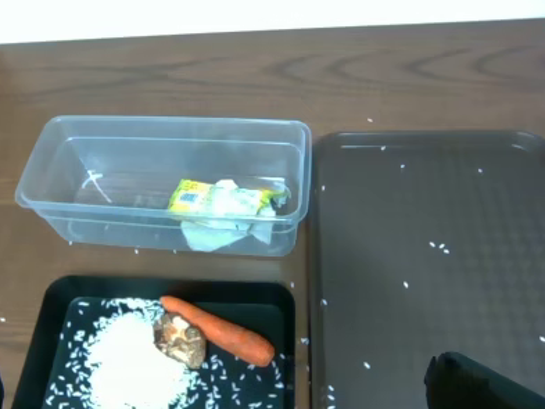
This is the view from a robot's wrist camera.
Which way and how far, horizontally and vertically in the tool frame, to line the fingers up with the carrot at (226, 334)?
right 1.1 centimetres; down 23.5 centimetres
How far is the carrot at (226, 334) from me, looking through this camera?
about 45.7 centimetres
